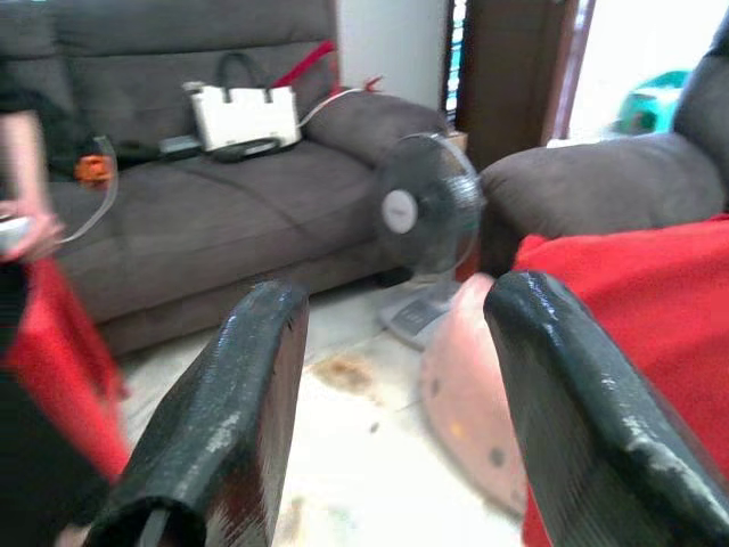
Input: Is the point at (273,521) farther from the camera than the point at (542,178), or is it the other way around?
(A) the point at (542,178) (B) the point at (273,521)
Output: A
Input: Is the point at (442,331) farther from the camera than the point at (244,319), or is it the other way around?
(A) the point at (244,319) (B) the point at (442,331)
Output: B
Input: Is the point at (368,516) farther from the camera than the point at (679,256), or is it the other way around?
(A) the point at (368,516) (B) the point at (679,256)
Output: A
